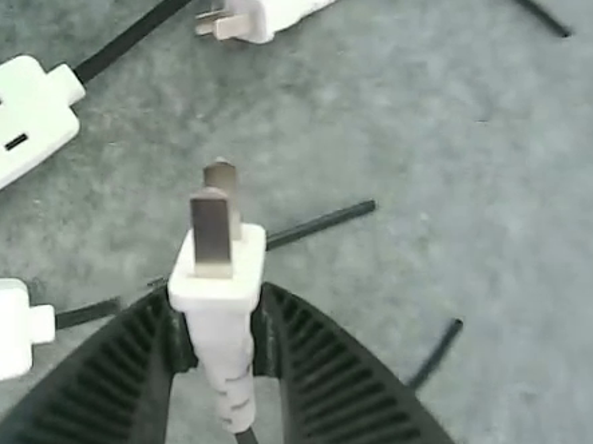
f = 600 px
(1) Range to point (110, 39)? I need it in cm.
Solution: around 18.7 centimeters
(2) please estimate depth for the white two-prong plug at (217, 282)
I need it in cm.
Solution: around 11.5 centimeters
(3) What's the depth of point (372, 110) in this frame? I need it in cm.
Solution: around 22.9 centimeters
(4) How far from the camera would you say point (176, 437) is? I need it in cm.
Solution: around 22.1 centimeters
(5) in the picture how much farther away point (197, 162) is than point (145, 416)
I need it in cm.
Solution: around 10.8 centimeters
